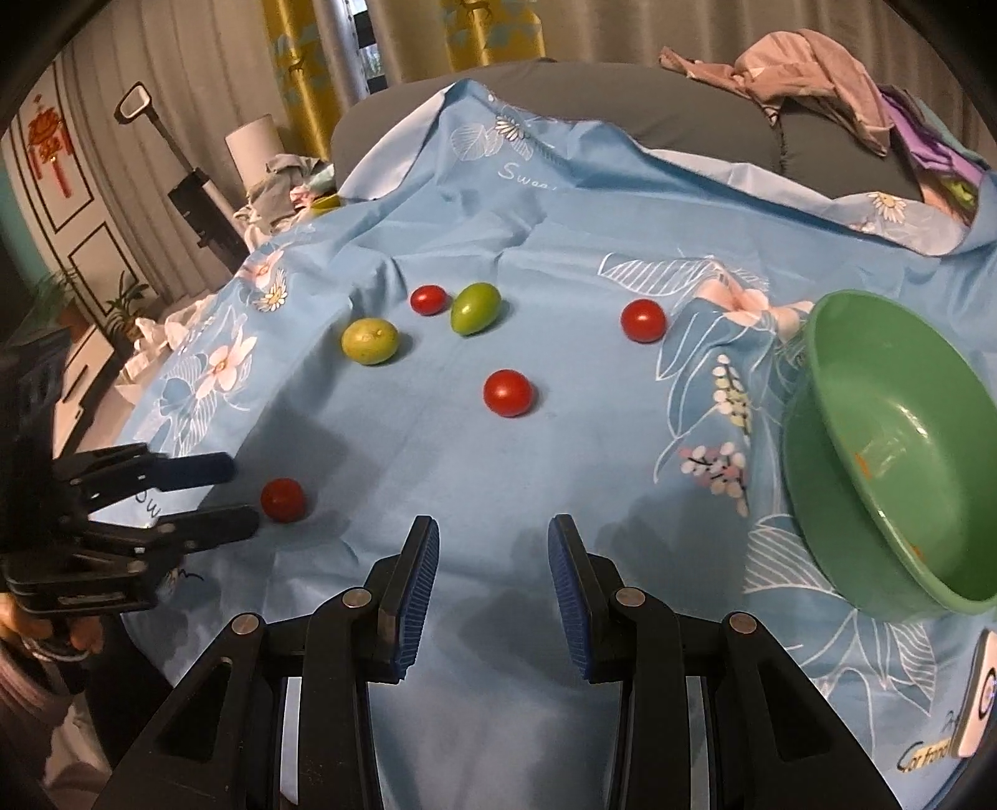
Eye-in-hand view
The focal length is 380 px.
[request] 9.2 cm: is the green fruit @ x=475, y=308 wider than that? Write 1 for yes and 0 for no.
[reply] 0
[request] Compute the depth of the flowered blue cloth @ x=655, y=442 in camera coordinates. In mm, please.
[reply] I'd say 203 mm.
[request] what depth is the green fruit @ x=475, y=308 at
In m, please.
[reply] The camera is 0.267 m from the green fruit @ x=475, y=308.
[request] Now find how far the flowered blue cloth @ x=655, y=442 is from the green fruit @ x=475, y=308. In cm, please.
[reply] 15.5 cm
